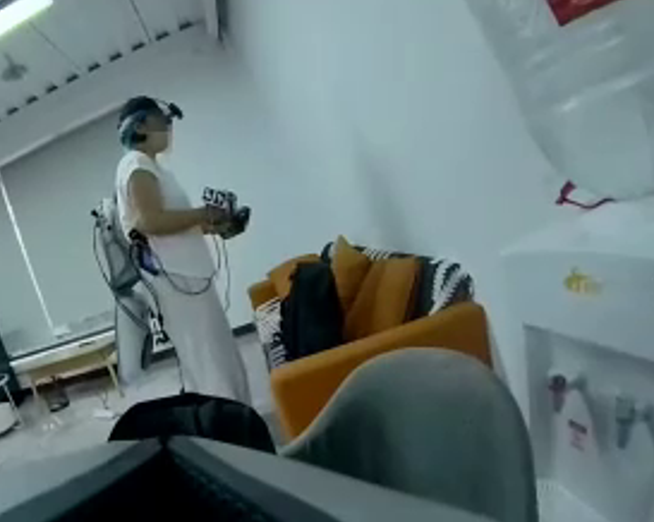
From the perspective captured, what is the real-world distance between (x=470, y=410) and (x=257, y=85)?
302.3 centimetres

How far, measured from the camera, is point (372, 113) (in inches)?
55.08

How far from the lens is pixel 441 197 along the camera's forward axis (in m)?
1.20

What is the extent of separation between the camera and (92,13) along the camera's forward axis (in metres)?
2.00

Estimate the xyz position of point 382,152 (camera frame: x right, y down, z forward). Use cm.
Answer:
(22.4, -41.4, 146.0)

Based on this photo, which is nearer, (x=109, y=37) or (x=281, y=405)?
(x=281, y=405)

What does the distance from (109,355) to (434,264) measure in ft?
8.91

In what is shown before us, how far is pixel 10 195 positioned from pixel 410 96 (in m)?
3.89

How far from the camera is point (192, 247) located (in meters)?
1.33

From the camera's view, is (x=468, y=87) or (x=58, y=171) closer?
(x=468, y=87)

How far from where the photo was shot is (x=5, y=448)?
1748mm

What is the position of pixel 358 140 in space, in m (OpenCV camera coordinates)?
(0.152, -0.518, 1.619)

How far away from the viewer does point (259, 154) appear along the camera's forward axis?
10.583ft

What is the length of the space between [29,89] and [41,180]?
0.98 metres

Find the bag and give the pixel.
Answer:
(188, 420)

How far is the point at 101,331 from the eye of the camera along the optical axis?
319.0cm

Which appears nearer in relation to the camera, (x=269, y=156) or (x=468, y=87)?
(x=468, y=87)

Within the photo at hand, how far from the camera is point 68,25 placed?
1965 mm
